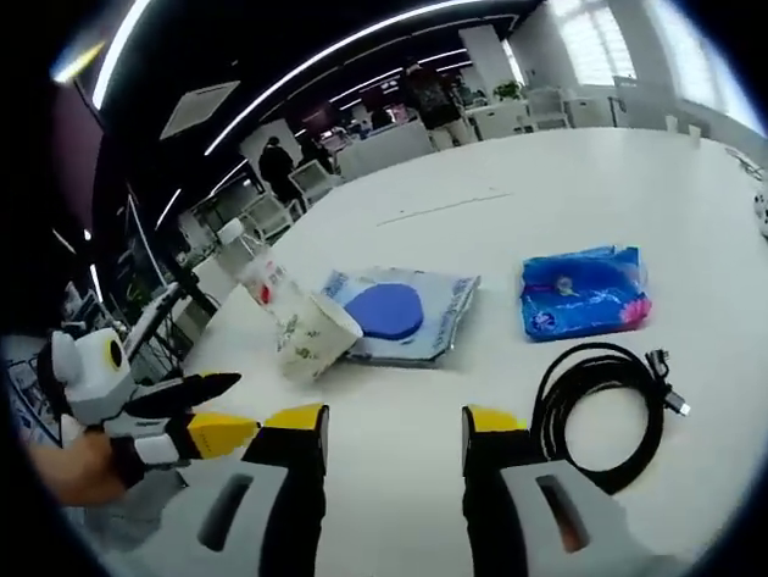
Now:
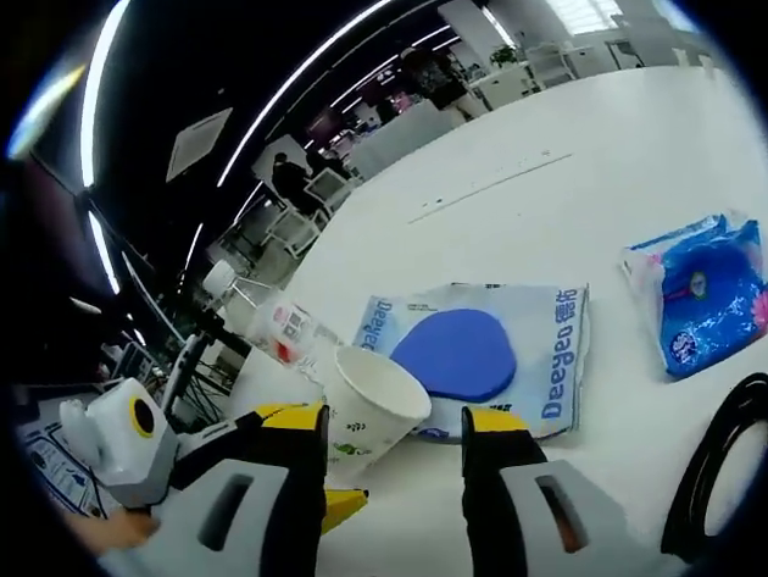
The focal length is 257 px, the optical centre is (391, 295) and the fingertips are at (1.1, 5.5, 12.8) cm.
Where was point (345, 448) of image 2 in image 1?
[302, 352]
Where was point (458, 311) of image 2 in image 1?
[392, 285]
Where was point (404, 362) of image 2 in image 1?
[351, 312]
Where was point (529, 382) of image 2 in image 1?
[430, 329]
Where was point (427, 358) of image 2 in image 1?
[365, 310]
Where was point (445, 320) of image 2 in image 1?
[383, 289]
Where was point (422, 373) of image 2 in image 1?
[360, 319]
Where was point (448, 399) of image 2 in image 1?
[375, 337]
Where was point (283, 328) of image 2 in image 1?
[269, 275]
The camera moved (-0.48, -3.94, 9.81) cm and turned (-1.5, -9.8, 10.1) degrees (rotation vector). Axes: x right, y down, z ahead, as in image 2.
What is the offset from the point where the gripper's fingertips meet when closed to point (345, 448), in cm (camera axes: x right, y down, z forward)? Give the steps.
Match in image 1: (302, 352)
Lens distortion: too large to triangulate
Depth by eye ≈ 14.1 cm
Right of the camera ≈ -2.9 cm
Down from the camera ≈ 9.7 cm
Offset = (right, down, depth) − fingertips = (-2.9, 9.7, 14.1) − (1.1, 5.5, 12.8) = (-4.0, 4.2, 1.3) cm
Between the fingers? no
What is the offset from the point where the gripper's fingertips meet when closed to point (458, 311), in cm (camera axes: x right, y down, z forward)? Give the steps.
Match in image 1: (392, 285)
Lens distortion: small
Without the rotation = (392, 285) rotated by (1.5, 9.8, -10.1) degrees = (434, 274)
Parallax in y = 274 − 311 = -37 px
Pixels from centre = 274 − 295 = -21 px
Depth = (focal length × move down − pixels from centre × move ahead) ÷ parallax = (257 × (-3.94) − (-21) × 9.81) ÷ (-37) = (-1012.58 − (-206.01)) ÷ (-37) = -806.57 ÷ (-37) = 21.8 cm
Right of the camera ≈ 5.8 cm
Down from the camera ≈ 1.4 cm
Offset = (right, down, depth) − fingertips = (5.8, 1.4, 21.8) − (1.1, 5.5, 12.8) = (4.7, -4.1, 9.0) cm
Between the fingers? no
